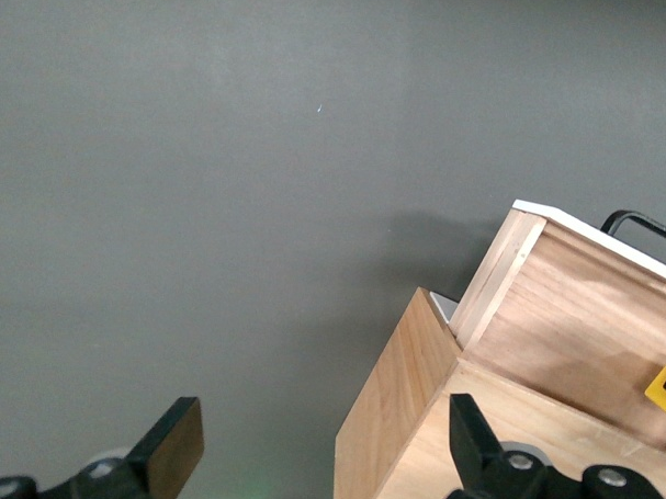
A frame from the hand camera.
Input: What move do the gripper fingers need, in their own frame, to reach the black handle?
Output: Right by 9.8 inches; up by 3.3 inches; forward by 8.9 inches.
